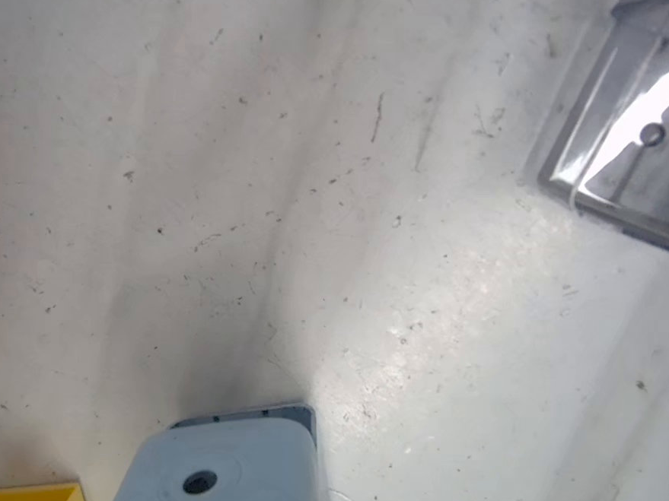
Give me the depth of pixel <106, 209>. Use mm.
161 millimeters.

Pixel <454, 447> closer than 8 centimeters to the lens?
No.

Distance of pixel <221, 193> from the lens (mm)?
163 millimeters.

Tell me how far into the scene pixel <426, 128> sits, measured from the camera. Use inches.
6.5 inches.

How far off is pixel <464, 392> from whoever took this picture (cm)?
18.5 centimeters.

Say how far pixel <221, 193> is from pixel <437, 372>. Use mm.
90 millimeters.

